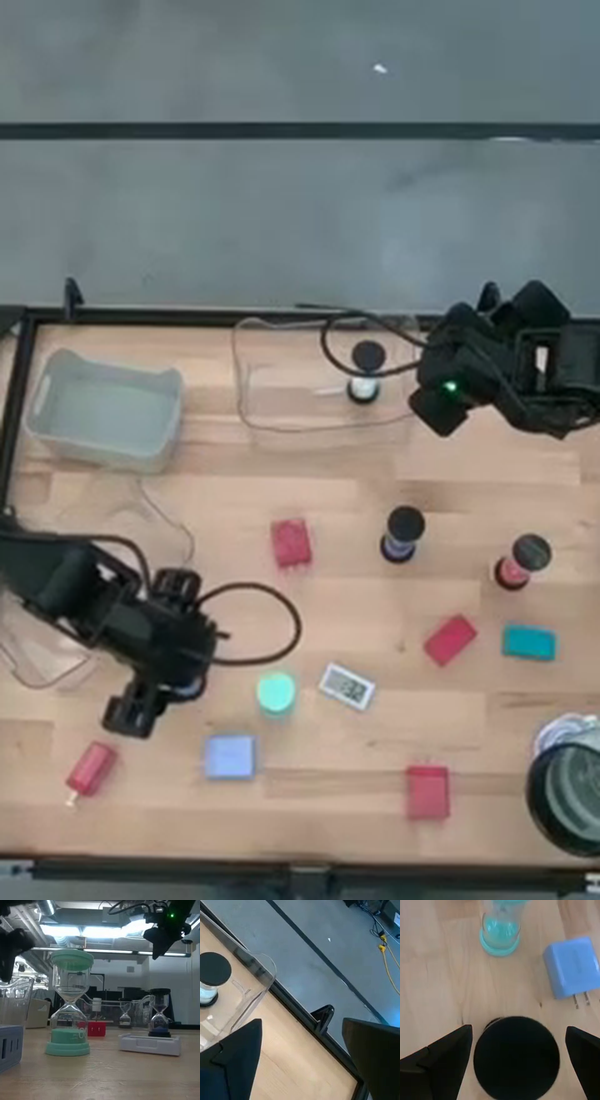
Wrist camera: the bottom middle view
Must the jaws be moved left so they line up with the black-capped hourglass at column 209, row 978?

yes

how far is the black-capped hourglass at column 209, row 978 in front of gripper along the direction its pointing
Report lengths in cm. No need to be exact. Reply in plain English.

The along-axis distance from the fingertips to the black-capped hourglass at column 209, row 978 works out to 13 centimeters.

